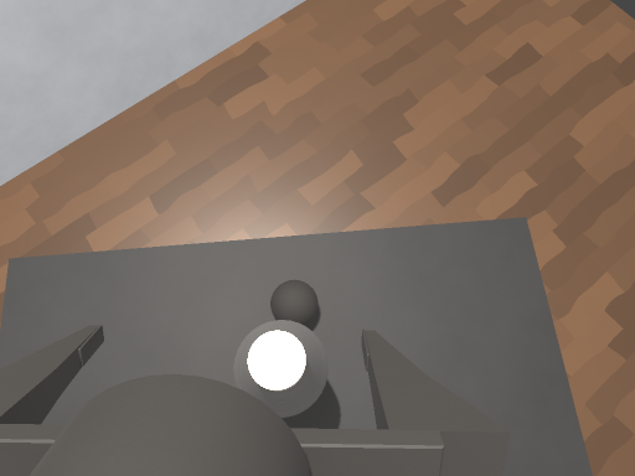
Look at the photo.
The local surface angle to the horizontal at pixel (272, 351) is 0 degrees.
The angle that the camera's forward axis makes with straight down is 19 degrees.
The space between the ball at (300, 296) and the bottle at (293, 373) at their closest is 0.4 inches.
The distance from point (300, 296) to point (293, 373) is 5.5 inches.
